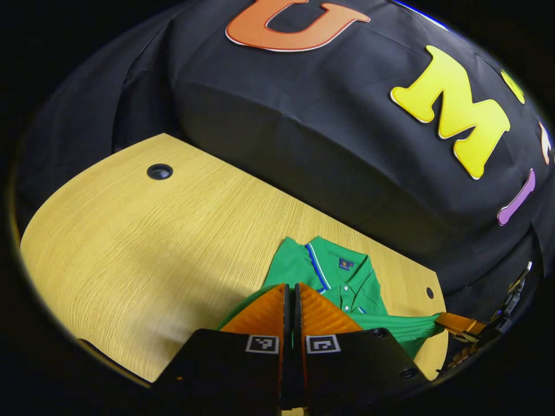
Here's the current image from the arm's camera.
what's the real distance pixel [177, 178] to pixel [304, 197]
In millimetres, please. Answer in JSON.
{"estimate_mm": 293}

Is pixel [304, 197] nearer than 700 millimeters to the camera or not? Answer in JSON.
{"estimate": true}

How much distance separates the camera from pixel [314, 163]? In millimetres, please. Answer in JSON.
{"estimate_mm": 377}

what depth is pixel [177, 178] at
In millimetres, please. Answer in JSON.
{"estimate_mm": 326}

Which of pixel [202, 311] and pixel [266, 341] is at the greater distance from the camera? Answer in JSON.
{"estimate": "pixel [202, 311]"}

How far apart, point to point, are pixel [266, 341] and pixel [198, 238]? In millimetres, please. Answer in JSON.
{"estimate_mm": 224}

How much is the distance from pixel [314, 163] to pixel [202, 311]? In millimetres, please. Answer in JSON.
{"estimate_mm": 361}

